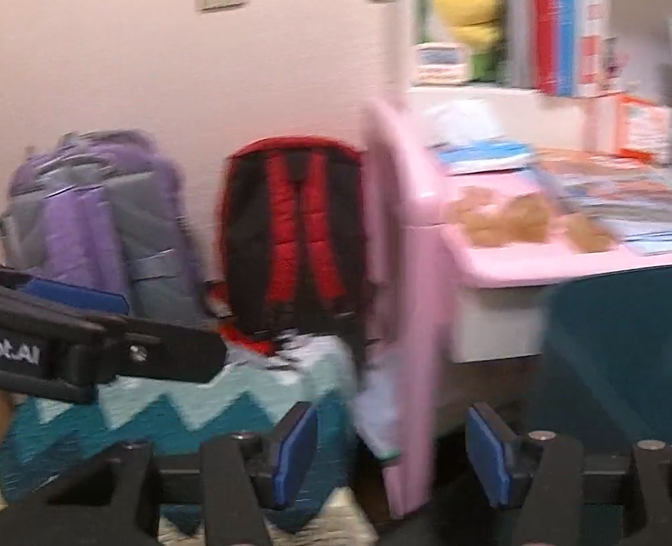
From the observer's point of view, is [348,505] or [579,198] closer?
[579,198]

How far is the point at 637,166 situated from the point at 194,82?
0.726m

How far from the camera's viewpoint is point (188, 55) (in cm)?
80.6

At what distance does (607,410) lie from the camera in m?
0.227

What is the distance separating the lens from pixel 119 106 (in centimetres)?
83.7

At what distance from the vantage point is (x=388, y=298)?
0.913m

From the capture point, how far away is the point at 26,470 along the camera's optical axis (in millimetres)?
635

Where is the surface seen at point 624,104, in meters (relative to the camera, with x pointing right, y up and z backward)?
(0.393, 0.241, -0.586)

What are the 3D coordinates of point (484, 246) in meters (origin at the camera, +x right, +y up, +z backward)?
(0.120, 0.022, -0.395)

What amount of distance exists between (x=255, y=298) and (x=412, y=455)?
16.92 inches

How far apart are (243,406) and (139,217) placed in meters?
0.336

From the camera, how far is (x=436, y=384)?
0.502 m

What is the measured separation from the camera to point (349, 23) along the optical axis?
31.14 inches

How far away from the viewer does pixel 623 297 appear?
13.91 inches

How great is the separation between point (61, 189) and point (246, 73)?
0.368 m

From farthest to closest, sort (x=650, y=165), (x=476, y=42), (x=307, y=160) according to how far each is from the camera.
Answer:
(x=307, y=160) > (x=476, y=42) > (x=650, y=165)

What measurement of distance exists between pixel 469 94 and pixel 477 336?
1.283ft

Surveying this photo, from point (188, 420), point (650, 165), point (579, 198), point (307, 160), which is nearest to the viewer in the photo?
point (579, 198)

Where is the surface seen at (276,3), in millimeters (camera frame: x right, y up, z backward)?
(-114, 463, -772)

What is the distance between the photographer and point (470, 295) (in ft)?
1.264

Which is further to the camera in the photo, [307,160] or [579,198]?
[307,160]

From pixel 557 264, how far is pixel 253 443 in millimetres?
339

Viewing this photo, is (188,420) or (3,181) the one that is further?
(3,181)
